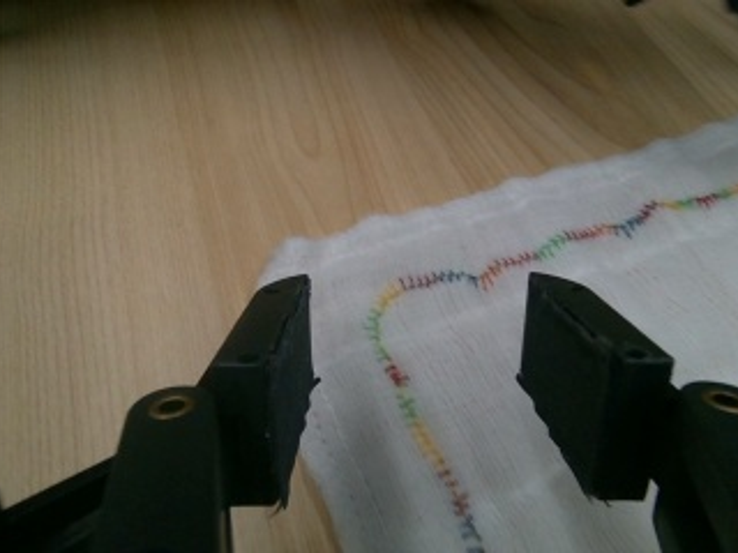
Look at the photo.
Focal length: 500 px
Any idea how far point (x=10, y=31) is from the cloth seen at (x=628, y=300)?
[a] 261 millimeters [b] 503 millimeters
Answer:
[a] 261 millimeters
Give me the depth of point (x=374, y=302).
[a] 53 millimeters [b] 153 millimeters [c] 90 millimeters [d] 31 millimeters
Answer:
[b] 153 millimeters
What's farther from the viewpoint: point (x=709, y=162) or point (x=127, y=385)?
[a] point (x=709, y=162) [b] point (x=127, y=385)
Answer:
[a] point (x=709, y=162)
